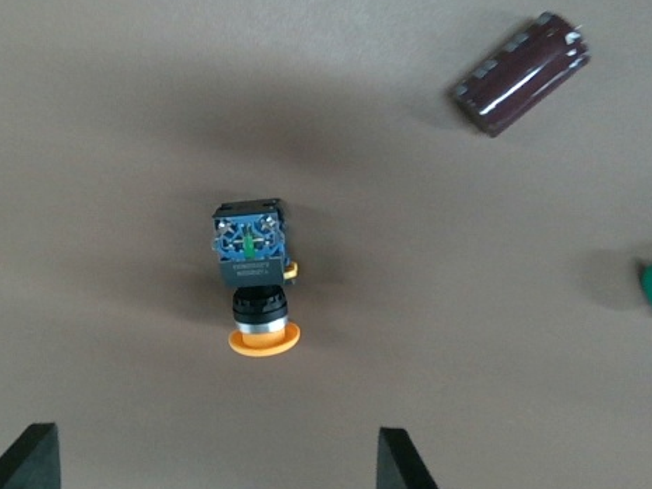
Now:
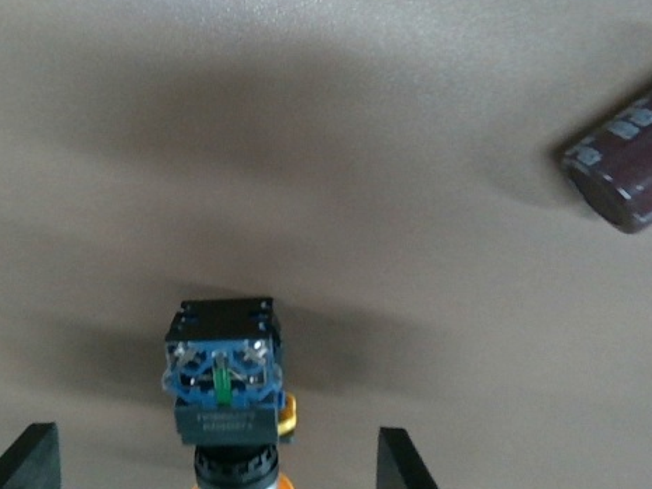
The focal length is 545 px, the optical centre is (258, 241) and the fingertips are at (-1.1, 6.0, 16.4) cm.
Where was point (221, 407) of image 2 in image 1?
[248, 260]
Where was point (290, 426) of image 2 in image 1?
[292, 275]
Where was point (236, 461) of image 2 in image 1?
[259, 298]
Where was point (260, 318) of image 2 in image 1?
[270, 206]
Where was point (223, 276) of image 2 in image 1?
[247, 186]
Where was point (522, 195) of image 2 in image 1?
[433, 121]
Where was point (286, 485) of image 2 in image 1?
[293, 326]
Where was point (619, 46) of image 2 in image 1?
[479, 24]
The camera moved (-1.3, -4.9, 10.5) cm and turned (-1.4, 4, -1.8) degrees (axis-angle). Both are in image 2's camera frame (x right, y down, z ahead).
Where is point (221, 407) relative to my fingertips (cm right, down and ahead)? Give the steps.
In image 1: (248, 260)
Lens distortion: small
Corrected for the turn = (248, 260) rotated by (1.4, -4, 1.8) degrees = (209, 246)
Parallax in y = 246 - 407 = -161 px
Pixels from centre = 246 - 241 = 5 px
Depth = (focal length * move down - pixels from centre * move ahead) / parallax = (545 * (-4.9) - 5 * 10.5) / (-161) = (-2670.5 - 52.5) / (-161) = -2723 / (-161) = 16.9 cm
Right of the camera = (x - centre x) * depth / focal length = (221 - 258) * 16.9 / 545 = -1.1 cm
Down from the camera = (y - centre y) * depth / focal length = (407 - 241) * 16.9 / 545 = 5.1 cm
From the fingertips = (right, down, depth) - fingertips = (-1.1, 5.1, 16.9) - (-1.1, 6.0, 16.4) = (0.0, -0.9, 0.5) cm
If I closed now, would that point be between the fingertips? maybe
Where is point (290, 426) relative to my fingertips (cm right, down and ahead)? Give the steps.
In image 1: (292, 275)
Lens distortion: small
Corrected for the turn = (292, 275) rotated by (1.4, -4, 1.8) degrees = (253, 262)
Parallax in y = 262 - 426 = -164 px
Pixels from centre = 262 - 241 = 21 px
Depth = (focal length * move down - pixels from centre * move ahead) / parallax = (545 * (-4.9) - 21 * 10.5) / (-164) = (-2670.5 - 220.5) / (-164) = -2891 / (-164) = 17.6 cm
Right of the camera = (x - centre x) * depth / focal length = (290 - 258) * 17.6 / 545 = 1.0 cm
Down from the camera = (y - centre y) * depth / focal length = (426 - 241) * 17.6 / 545 = 6.0 cm
From the fingertips = (right, down, depth) - fingertips = (1.0, 6.0, 17.6) - (-1.1, 6.0, 16.4) = (2.1, 0.0, 1.2) cm
If I closed now, would that point be between the fingertips? maybe
